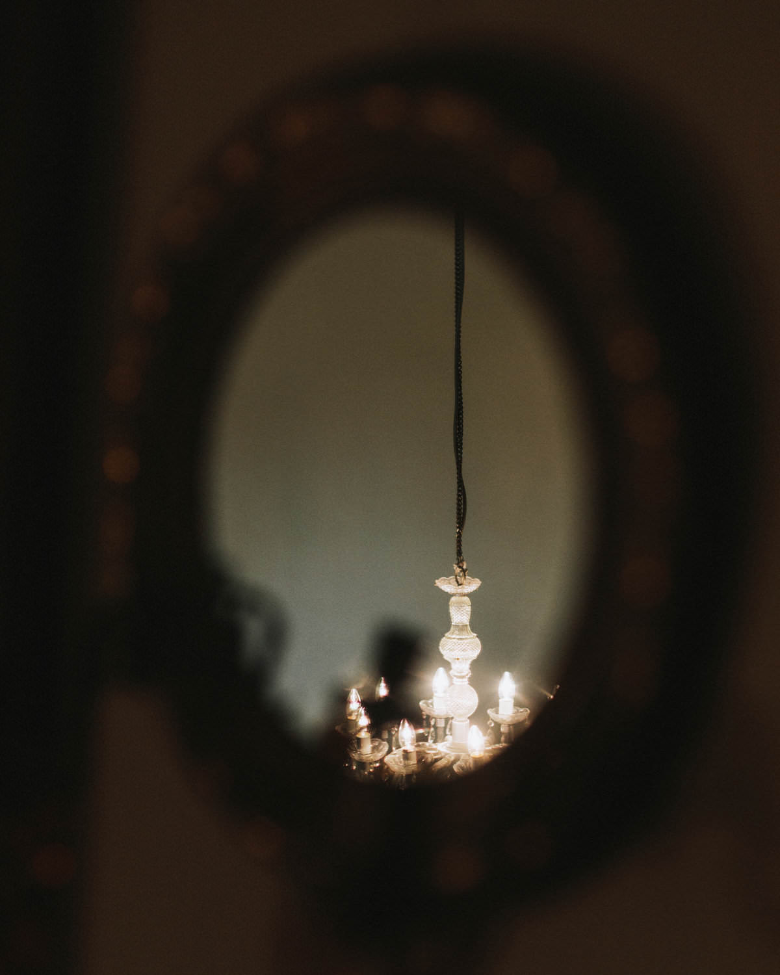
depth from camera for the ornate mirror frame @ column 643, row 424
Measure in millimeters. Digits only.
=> 394
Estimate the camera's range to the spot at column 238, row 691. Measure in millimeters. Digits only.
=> 488
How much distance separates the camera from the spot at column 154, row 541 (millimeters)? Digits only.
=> 485
